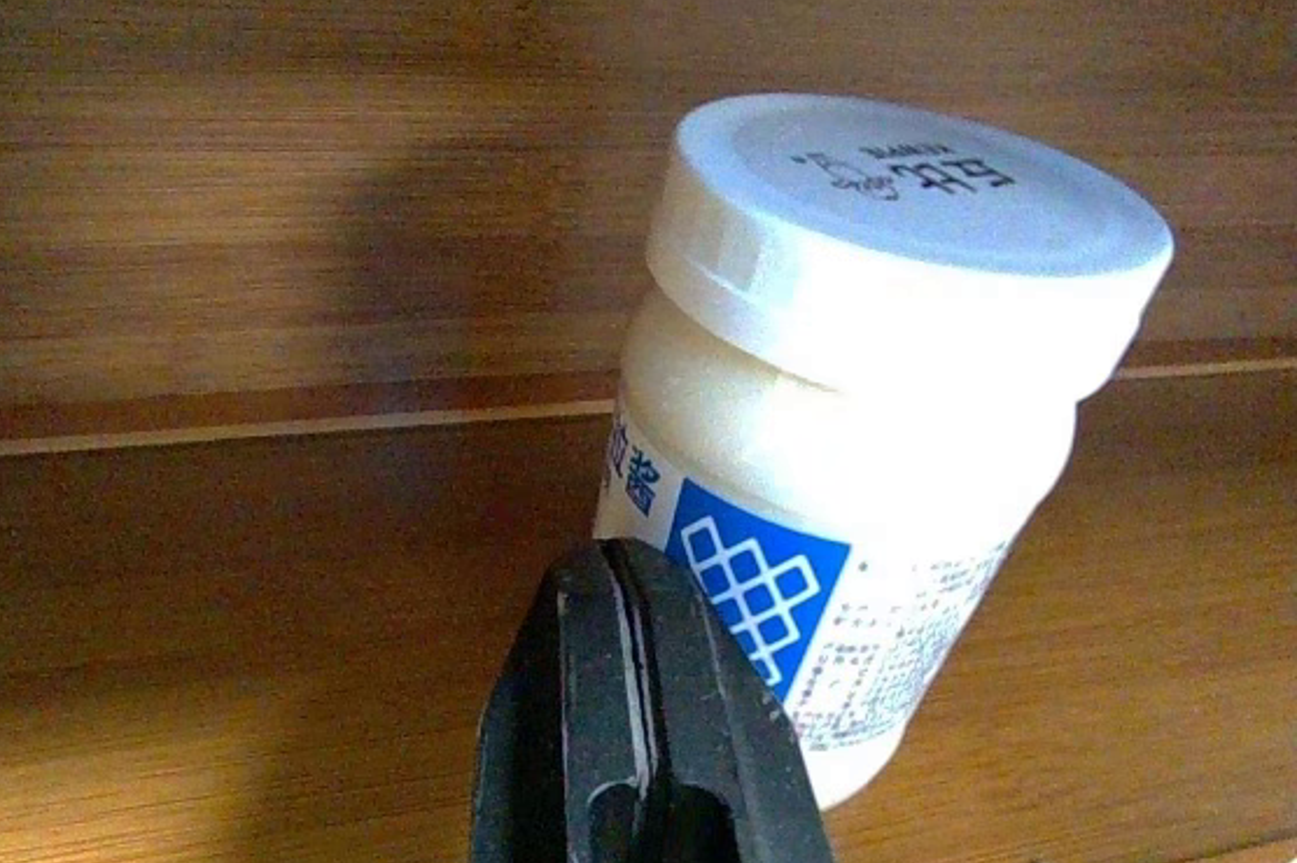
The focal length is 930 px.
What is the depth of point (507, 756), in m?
0.08
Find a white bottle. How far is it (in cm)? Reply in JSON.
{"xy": [885, 313], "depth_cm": 8.7}
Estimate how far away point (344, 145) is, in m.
0.20
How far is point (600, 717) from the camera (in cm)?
7.4
